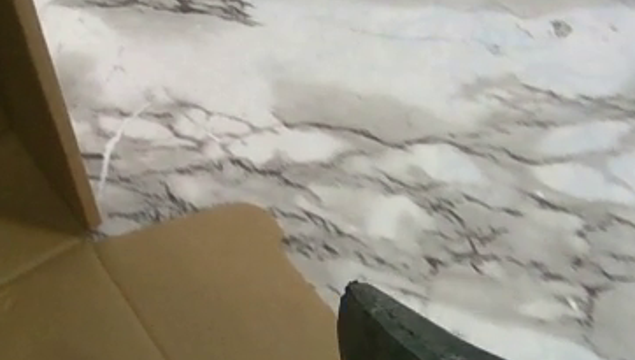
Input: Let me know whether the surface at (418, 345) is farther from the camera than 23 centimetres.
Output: No.
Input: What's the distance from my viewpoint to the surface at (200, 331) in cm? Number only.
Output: 20.1
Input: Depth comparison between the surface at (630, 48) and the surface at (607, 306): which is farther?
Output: surface at (630, 48)
